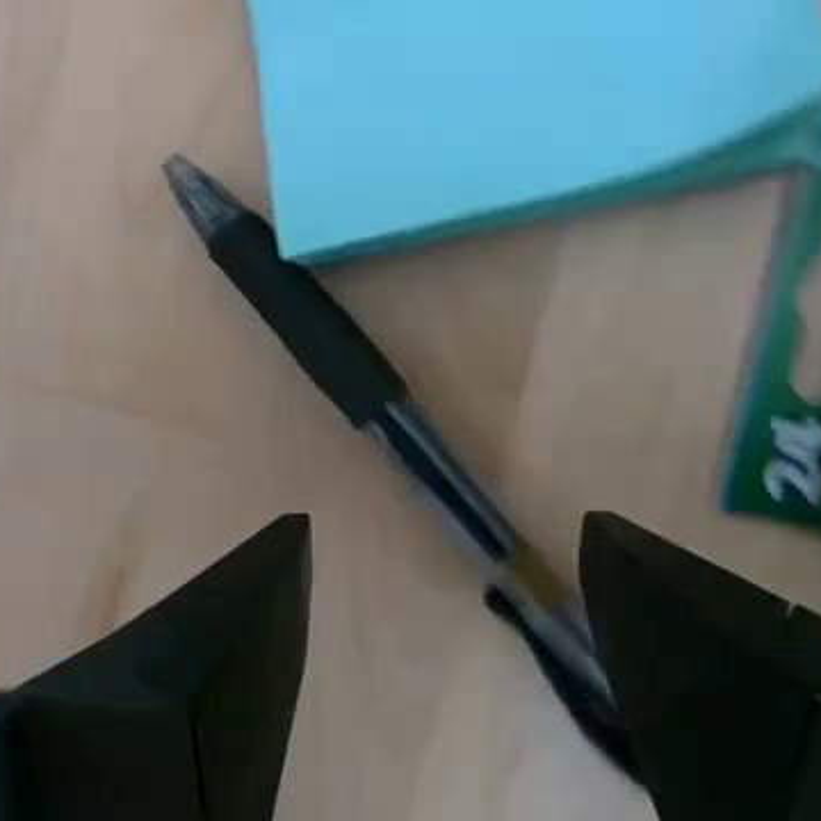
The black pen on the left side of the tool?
yes
